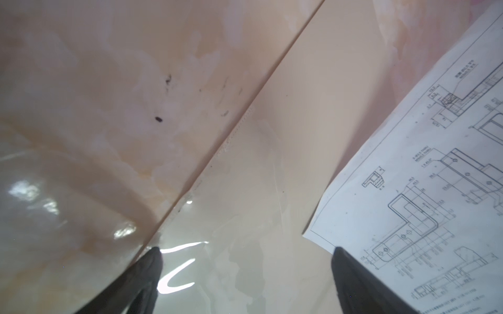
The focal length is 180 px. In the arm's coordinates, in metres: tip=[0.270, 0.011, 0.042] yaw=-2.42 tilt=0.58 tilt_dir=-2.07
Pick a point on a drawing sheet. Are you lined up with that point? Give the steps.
Drawing sheet: pixel (409, 208)
Spot straight below the gripper: (216, 220)
Offset right in the picture ≈ 0.181 m
Offset up in the picture ≈ -0.020 m (measured in the arm's xy plane; from this camera angle, the point appears above the landing spot)
Picture right, in the arm's axes = (cos(yaw), sin(yaw)) = (cos(-2.42), sin(-2.42)) = (-0.751, -0.661)
Picture up, in the arm's axes = (-sin(yaw), cos(yaw)) = (0.661, -0.751)
Move = offset right · picture right + offset up · picture up = 0.181 · (-0.751, -0.661) + (-0.020) · (0.661, -0.751) = (-0.149, -0.105) m
Target = tip + move = (0.270, 0.011) + (-0.149, -0.105) = (0.121, -0.094) m
Length of the move = √((-0.149)² + (-0.105)²) = 0.182 m
Lined up (within 0.02 m)? 0.182 ≥ 0.02, so no
